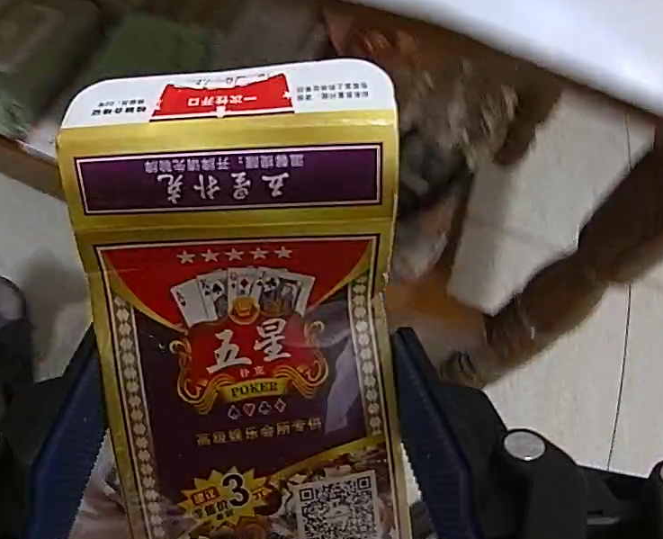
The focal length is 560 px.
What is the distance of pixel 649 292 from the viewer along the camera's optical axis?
702 millimetres

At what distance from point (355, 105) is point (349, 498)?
7.7 centimetres

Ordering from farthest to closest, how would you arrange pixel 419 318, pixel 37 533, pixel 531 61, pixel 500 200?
1. pixel 500 200
2. pixel 419 318
3. pixel 531 61
4. pixel 37 533

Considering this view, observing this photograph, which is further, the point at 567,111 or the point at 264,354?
the point at 567,111

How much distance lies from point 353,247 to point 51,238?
642 mm

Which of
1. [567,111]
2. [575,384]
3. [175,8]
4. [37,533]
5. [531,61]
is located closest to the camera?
[37,533]

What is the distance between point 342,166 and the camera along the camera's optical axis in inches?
3.70

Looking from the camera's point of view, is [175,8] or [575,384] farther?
[575,384]

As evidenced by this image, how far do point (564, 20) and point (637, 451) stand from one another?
2.149ft

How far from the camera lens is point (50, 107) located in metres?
0.488

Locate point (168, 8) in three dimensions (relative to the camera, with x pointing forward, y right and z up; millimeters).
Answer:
(559, -181, 295)

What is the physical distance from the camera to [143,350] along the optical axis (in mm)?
103

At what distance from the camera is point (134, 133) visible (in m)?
0.086

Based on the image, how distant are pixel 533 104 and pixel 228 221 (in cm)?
63.1

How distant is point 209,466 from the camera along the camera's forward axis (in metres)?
0.104

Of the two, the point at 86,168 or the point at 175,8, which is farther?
the point at 175,8

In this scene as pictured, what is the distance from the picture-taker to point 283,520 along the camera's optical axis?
0.106m

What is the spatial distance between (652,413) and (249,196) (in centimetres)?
72.7

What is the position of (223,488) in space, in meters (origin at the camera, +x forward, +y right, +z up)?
(0.104, -0.020, -0.045)

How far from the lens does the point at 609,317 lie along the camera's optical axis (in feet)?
2.228

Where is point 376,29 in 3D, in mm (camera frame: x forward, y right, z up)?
(146, 14, 67)

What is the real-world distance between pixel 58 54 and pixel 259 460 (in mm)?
513

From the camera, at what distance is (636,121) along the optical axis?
0.141 meters
